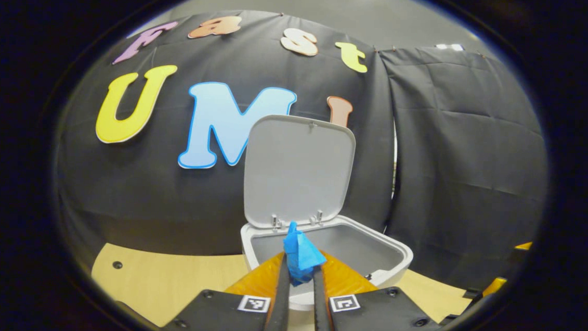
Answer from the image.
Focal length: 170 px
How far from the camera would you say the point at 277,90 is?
0.599 metres
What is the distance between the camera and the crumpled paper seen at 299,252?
0.105 metres
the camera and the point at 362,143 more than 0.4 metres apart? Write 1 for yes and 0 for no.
1
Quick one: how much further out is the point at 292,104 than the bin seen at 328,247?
0.332 metres
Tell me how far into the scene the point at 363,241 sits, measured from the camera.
0.252 metres
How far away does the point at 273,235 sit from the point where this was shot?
0.271 metres
